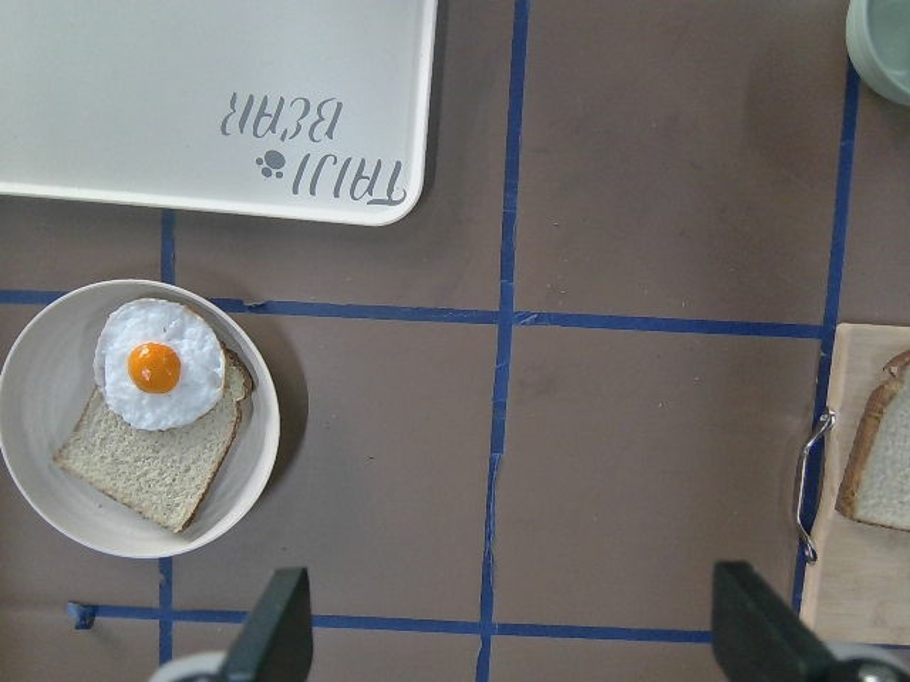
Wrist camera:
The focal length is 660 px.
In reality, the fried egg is 3.6 in wide.
